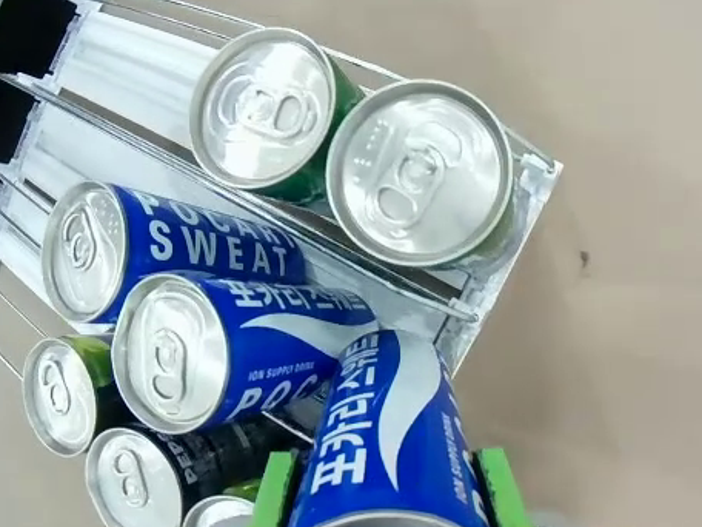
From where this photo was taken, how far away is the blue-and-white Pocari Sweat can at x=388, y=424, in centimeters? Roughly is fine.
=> 13 cm.
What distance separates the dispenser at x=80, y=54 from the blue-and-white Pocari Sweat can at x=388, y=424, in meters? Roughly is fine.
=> 0.38 m.
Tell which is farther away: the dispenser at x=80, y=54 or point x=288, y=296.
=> The dispenser at x=80, y=54.
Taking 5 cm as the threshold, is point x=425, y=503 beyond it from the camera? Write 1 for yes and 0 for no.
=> 1
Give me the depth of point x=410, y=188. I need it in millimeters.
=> 150 mm.
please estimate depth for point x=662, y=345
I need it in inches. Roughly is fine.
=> 10 in.
